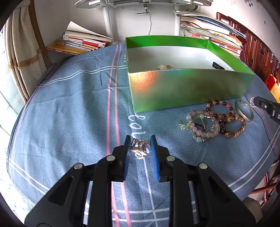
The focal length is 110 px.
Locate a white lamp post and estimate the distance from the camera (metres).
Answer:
(108, 21), 0.354 metres

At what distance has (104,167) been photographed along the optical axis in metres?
0.065

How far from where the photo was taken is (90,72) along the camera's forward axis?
0.274 metres

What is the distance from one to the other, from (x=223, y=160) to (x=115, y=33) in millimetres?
663

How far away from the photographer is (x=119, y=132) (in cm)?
15.2

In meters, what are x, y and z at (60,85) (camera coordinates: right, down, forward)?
(-0.243, -0.077, 0.256)

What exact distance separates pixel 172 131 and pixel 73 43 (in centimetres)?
50.8

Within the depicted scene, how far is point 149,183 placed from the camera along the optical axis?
10.6cm

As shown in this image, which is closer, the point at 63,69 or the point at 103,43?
the point at 63,69

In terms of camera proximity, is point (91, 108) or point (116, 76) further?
point (116, 76)

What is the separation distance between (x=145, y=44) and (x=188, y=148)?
0.274 m

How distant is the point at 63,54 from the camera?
1.287ft

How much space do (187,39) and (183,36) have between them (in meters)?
0.016

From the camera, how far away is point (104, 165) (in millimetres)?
68

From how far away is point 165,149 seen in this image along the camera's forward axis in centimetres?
9.3

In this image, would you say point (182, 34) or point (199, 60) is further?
point (182, 34)

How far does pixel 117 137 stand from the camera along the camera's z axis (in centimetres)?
14.7

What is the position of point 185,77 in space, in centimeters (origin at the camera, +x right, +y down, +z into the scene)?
(5.8, -4.2, 12.4)
